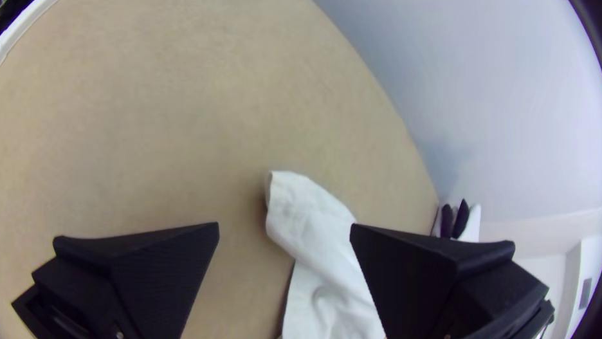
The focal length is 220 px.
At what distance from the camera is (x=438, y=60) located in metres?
0.398

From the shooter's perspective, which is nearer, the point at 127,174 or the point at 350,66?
the point at 127,174

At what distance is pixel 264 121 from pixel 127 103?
12.1 cm

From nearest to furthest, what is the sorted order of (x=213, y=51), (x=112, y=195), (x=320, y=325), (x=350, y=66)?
(x=112, y=195) < (x=213, y=51) < (x=320, y=325) < (x=350, y=66)

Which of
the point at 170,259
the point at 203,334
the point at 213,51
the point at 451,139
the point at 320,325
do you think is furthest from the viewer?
the point at 451,139

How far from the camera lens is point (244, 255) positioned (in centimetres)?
17.2

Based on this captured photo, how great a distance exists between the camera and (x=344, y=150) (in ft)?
0.926

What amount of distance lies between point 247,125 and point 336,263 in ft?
0.480

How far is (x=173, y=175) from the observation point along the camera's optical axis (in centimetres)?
14.0

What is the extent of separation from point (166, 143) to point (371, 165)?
28.0 cm

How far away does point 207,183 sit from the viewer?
0.158m

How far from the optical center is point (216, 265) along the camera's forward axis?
0.154 metres

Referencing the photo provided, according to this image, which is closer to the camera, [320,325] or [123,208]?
[123,208]

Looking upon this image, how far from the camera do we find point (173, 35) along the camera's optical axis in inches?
5.56

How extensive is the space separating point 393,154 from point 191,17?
38.3 cm

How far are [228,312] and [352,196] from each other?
204 millimetres

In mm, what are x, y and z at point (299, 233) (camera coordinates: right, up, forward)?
(-1, -51, 171)

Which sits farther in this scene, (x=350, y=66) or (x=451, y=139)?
(x=451, y=139)

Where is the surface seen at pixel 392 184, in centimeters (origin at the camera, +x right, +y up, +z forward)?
(16.5, -2.6, 37.8)

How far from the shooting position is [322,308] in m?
0.207

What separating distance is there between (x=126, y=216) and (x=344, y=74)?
32.0 centimetres

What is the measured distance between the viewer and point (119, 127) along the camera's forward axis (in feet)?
0.373

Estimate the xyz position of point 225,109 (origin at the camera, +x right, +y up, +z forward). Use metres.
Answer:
(-0.063, 0.051, 0.174)
